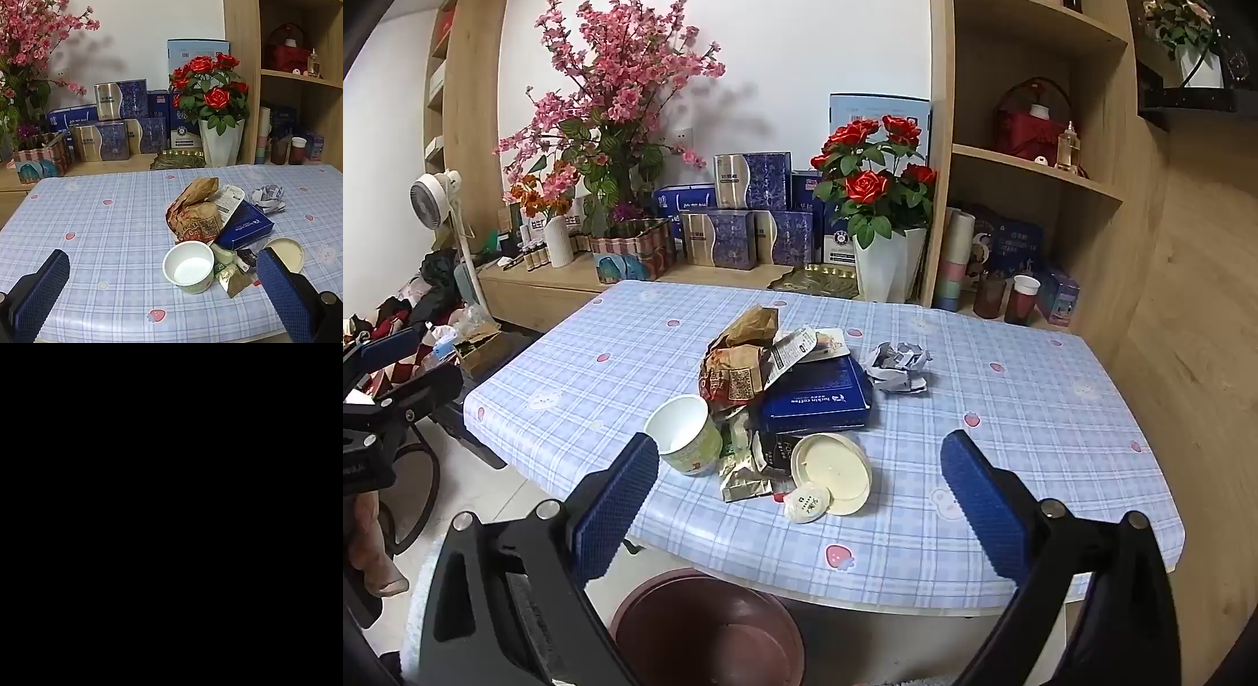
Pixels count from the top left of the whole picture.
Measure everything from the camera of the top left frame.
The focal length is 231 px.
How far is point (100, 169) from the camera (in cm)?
90.9
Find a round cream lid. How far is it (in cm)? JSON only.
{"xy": [288, 253], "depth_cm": 36.7}
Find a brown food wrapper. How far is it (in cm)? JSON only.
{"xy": [194, 214], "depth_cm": 43.4}
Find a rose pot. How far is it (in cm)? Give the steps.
Location: (222, 148)
Endpoints: (202, 143), (240, 143)
Size in pixels = 240 - 202 = 38 px
Physical size: about 14.1 cm
Distance = focal length * physical size / size in pixels = 231 * 14.1 / 38 = 85.7 cm
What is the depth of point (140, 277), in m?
0.406
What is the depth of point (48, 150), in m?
0.786
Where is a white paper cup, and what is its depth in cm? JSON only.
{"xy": [192, 268], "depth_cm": 38.1}
